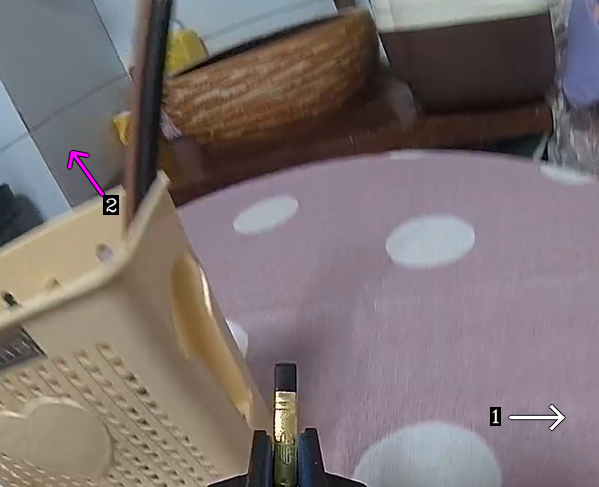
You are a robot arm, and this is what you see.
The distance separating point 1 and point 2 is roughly 89.3 centimeters.
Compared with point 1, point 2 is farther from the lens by 63.3 centimeters.
